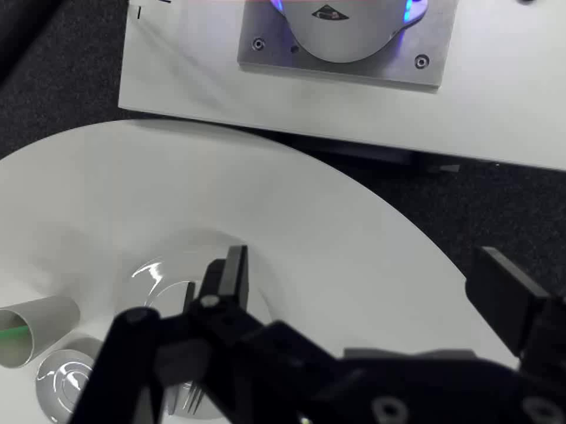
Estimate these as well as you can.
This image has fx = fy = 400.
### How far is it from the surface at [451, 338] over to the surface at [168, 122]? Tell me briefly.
Estimated: 19.5 in.

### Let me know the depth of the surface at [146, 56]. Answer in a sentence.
Its depth is about 21.9 in.

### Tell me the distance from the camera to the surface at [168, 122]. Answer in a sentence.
It's roughly 23.3 in from the lens.

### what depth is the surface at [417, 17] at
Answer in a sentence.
I'd estimate 19.3 in.

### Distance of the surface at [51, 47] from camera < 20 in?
No.

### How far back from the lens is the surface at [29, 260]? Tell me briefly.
About 26.2 in.

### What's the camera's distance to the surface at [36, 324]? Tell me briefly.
About 22.0 in.

